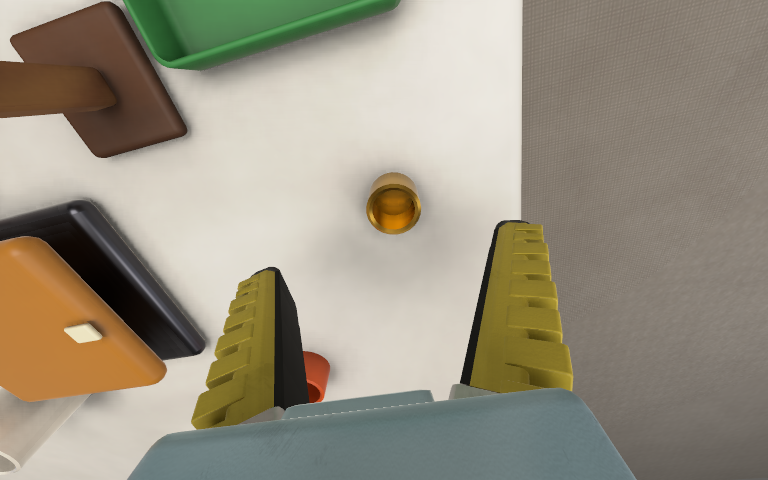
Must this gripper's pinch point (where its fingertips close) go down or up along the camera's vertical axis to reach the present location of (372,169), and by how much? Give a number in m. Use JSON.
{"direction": "up", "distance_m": 0.064}

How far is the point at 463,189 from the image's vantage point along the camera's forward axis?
195 mm

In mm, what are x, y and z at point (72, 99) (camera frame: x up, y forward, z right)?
(72, 138, -159)

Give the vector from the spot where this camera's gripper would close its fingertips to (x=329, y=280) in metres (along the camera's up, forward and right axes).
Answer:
(-0.021, 0.099, -0.050)

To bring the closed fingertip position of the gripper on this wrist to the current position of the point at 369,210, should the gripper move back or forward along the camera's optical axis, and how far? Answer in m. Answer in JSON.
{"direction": "forward", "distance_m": 0.036}

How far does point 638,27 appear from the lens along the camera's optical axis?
73.3 centimetres

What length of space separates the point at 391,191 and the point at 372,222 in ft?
0.099

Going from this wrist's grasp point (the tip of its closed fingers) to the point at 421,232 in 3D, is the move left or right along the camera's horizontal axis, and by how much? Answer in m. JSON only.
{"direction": "right", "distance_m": 0.028}

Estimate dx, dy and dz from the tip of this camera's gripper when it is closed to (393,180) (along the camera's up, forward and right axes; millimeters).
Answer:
(53, 34, 5)

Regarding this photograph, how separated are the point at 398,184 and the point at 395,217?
0.121 ft

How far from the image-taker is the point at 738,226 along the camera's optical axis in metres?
1.012

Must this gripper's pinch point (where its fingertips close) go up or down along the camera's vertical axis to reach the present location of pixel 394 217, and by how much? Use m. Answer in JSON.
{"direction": "up", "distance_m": 0.032}

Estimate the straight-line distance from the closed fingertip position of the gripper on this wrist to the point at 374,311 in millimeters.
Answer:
128

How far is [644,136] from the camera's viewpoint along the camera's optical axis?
2.844 feet

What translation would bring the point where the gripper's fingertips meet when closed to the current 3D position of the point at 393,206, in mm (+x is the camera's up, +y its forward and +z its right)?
(40, 60, 5)

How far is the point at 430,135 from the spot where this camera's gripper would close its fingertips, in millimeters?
96

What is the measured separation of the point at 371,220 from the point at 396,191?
0.104 feet

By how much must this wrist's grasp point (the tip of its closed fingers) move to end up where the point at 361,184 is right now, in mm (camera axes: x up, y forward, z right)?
(55, 56, -18)

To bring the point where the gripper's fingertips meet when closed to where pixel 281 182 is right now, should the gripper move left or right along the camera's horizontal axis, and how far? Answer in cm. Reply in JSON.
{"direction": "left", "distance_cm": 7.6}

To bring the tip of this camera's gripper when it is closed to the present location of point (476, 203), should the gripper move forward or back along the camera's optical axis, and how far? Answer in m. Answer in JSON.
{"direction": "forward", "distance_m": 0.060}
